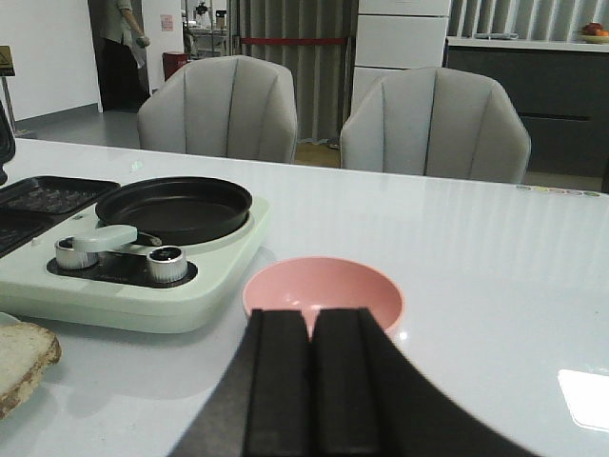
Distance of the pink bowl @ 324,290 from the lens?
Along the camera's viewing axis, the pink bowl @ 324,290 is 43.6 cm out.

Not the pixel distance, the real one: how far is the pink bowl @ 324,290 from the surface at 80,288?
Taking depth into account, the pink bowl @ 324,290 and the surface at 80,288 are 20.8 cm apart.

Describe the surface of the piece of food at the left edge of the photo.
It is pale tan with uneven browned patches.

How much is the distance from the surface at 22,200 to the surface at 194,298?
In the real scene, the surface at 22,200 and the surface at 194,298 are separated by 33.8 cm, point to point.

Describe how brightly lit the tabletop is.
Brightly lit

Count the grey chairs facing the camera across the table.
Two

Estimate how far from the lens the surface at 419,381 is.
The surface at 419,381 sits 8.2 cm from the camera.

